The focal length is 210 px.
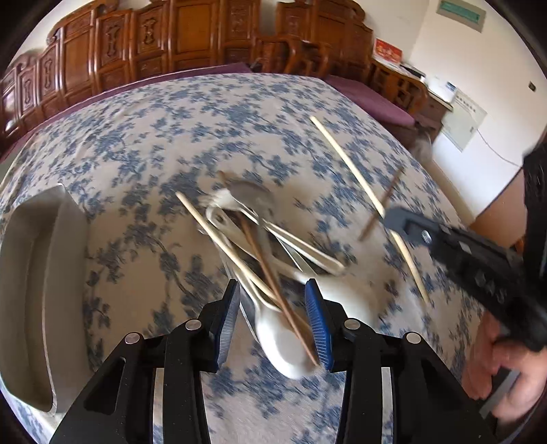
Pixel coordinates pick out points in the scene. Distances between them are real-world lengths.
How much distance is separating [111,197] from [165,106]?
0.238m

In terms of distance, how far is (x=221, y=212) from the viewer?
17.3 centimetres

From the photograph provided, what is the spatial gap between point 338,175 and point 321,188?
41mm

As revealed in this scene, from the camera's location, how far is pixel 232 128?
275 millimetres

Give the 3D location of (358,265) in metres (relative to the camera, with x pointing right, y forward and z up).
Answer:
(0.081, 0.187, -0.031)

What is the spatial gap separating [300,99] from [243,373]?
475mm

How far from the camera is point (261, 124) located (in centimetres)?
29.2

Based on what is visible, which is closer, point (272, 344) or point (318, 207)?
point (272, 344)

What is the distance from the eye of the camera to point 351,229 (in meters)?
0.210

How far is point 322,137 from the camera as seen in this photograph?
0.304m

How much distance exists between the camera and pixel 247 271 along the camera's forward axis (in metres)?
0.154

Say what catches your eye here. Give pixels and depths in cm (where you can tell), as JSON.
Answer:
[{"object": "grey rectangular tray", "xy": [30, 290]}, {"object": "white ceramic spoon", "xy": [279, 336], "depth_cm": 12.9}, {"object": "brown chopstick", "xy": [267, 272], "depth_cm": 15.6}]

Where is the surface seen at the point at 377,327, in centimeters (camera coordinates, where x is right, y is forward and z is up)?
(9.2, 15.5, -8.4)

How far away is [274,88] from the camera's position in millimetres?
410

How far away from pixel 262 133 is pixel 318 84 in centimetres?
38.9

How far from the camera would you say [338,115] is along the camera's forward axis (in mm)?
373

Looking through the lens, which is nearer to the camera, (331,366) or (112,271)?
(331,366)

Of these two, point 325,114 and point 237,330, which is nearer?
point 237,330
